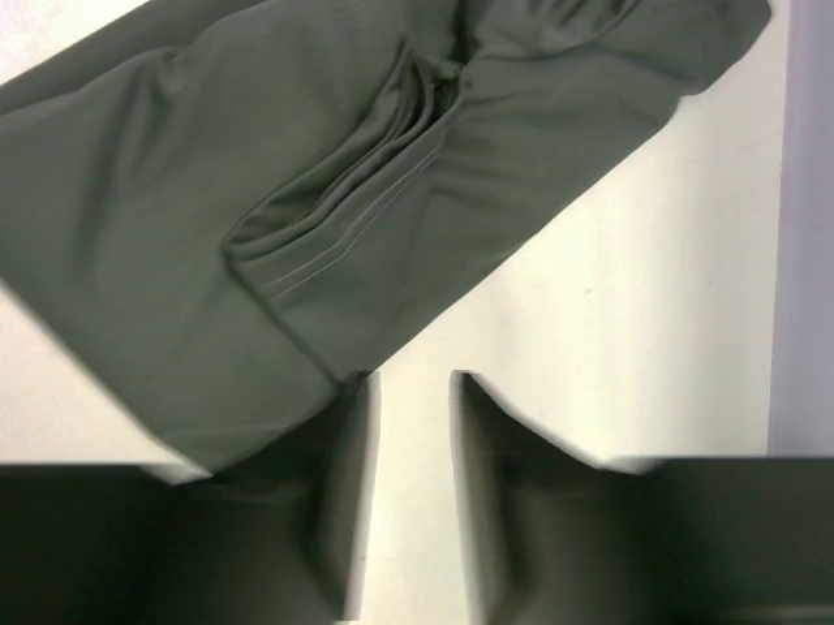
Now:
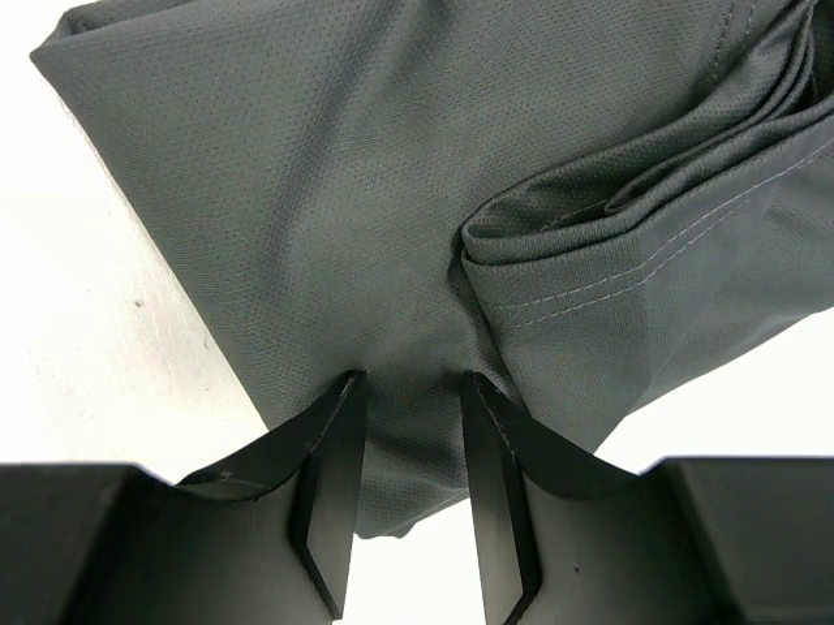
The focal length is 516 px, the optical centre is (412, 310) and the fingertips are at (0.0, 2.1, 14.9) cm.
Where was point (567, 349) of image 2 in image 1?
[318, 306]
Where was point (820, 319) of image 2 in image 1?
[524, 256]
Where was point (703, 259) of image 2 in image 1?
[391, 229]
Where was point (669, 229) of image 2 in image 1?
[349, 217]
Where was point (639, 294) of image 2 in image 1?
[347, 260]
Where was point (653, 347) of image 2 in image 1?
[377, 292]
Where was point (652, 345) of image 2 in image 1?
[375, 292]
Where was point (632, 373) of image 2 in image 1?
[370, 312]
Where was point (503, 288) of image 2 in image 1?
[258, 278]
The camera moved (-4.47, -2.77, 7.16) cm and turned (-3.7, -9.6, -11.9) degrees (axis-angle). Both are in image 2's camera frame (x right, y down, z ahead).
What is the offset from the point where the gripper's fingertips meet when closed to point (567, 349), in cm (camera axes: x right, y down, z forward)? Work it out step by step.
Same point in image 1: (318, 306)
Lens distortion: small
Without the rotation = (318, 306) rotated by (3.7, 9.6, 11.9) degrees = (411, 263)
Parallax in x = 411 − 567 = -156 px
Pixels from centre = 411 − 412 = -1 px
Depth = (focal length × move right − pixels from centre × move ahead) / parallax = (516 × (-4.47) − (-1) × 7.16) / (-156) = (-2306.52 − (-7.16)) / (-156) = -2299.36 / (-156) = 14.7 cm
Right of the camera = (x − centre x) × depth / focal length = (567 − 412) × 14.7 / 516 = 4.4 cm
Down from the camera = (y − centre y) × depth / focal length = (349 − 310) × 14.7 / 516 = 1.1 cm
Offset = (right, down, depth) − fingertips = (4.4, 1.1, 14.7) − (0.0, 2.1, 14.9) = (4.4, -1.0, -0.2) cm
Between the fingers? maybe
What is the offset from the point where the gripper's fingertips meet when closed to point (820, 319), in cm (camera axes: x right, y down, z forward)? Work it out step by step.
Same point in image 1: (524, 256)
Lens distortion: small
Without the rotation = (524, 256) rotated by (3.7, 9.6, 11.9) degrees = (633, 254)
Parallax in x = 633 − 820 = -187 px
Pixels from centre = 633 − 412 = 221 px
Depth = (focal length × move right − pixels from centre × move ahead) / parallax = (516 × (-4.47) − 221 × 7.16) / (-187) = (-2306.52 − 1582.36) / (-187) = -3888.88 / (-187) = 20.8 cm
Right of the camera ≈ 16.7 cm
Down from the camera ≈ 0.4 cm
Offset = (right, down, depth) − fingertips = (16.7, 0.4, 20.8) − (0.0, 2.1, 14.9) = (16.7, -1.7, 5.9) cm
Between the fingers? no
